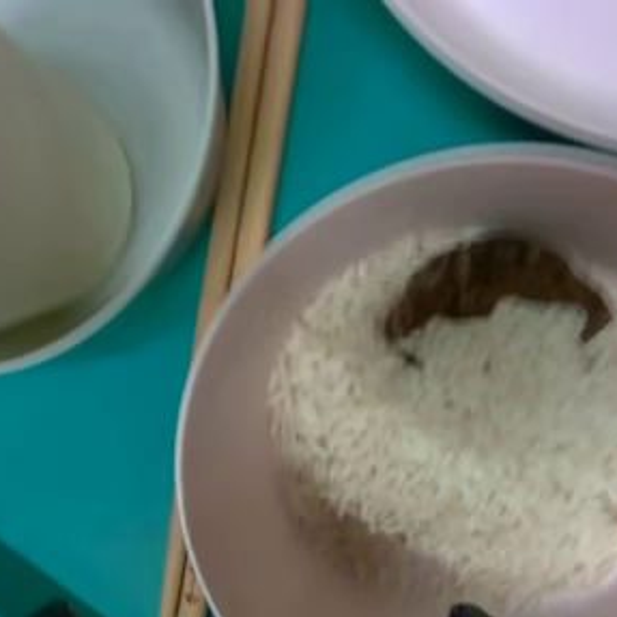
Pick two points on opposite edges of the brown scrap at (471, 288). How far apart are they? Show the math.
Physical size ≈ 4.0 cm
Endpoints: (403, 288), (596, 288)
Size in pixels = 596 − 403 = 193 px
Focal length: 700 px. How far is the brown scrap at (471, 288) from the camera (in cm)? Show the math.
Distance from the camera = focal length × physical size / size in pixels = 700 × 4.0 / 193 = 14.5 cm
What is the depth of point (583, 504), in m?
0.154
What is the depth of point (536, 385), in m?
0.150
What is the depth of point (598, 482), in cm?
15.3
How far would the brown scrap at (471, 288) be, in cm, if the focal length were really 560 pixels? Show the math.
Distance from the camera = focal length × physical size / size in pixels = 560 × 4.0 / 193 = 11.6 cm
